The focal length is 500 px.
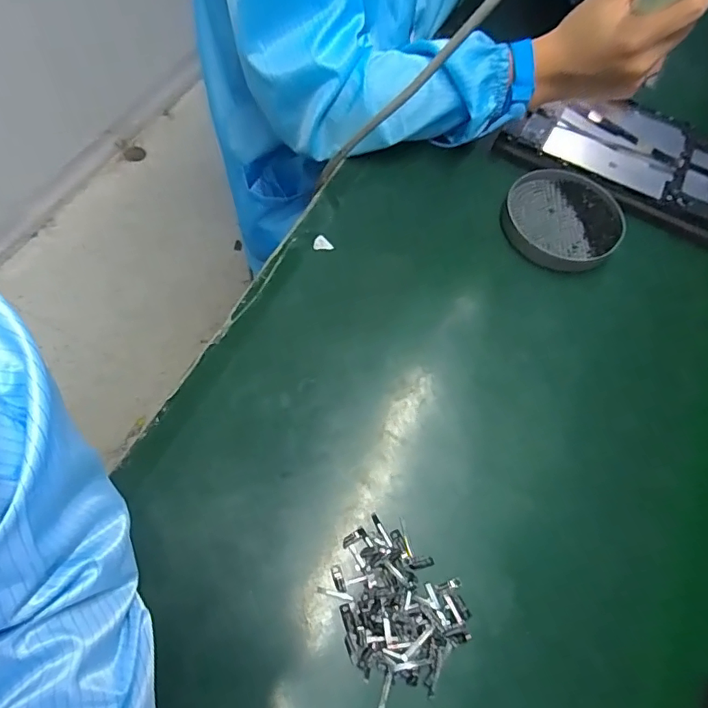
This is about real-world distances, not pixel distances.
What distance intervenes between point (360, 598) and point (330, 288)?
0.26m

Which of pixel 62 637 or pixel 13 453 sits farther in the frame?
pixel 62 637

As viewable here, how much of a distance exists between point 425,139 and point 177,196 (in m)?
1.18

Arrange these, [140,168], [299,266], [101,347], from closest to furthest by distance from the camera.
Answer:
1. [299,266]
2. [101,347]
3. [140,168]

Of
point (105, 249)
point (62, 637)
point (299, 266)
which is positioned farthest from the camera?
point (105, 249)

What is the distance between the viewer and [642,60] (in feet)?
1.51

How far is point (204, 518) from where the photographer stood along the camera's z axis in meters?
0.34

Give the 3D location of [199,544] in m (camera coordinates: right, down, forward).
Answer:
(-0.108, 0.134, 0.334)

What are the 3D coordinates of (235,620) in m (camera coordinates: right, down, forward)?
(-0.081, 0.182, 0.322)

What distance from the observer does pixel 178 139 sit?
1.64 meters

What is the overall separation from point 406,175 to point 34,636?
0.49 meters

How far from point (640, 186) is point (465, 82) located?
22.0 centimetres

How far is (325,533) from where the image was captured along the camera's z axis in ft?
1.13

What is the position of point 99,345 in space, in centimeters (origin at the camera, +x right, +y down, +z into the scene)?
(-64.2, -1.7, 123.6)

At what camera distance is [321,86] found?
49.2cm

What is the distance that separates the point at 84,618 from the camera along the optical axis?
24.6 cm

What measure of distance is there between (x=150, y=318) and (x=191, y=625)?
1105mm

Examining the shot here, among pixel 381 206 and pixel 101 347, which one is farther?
pixel 101 347

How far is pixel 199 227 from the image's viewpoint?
1.48m

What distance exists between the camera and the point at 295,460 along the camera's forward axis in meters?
0.37

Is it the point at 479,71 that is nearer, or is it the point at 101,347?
the point at 479,71

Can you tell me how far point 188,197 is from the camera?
5.025ft

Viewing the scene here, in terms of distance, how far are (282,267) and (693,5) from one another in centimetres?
39.3
